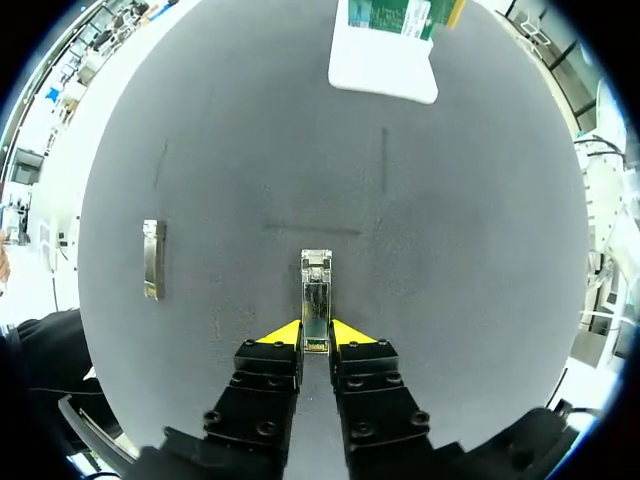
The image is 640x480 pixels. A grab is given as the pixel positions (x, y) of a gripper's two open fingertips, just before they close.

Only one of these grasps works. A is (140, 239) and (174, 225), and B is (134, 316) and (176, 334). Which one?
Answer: A

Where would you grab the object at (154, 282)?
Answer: [[136, 234], [179, 246]]

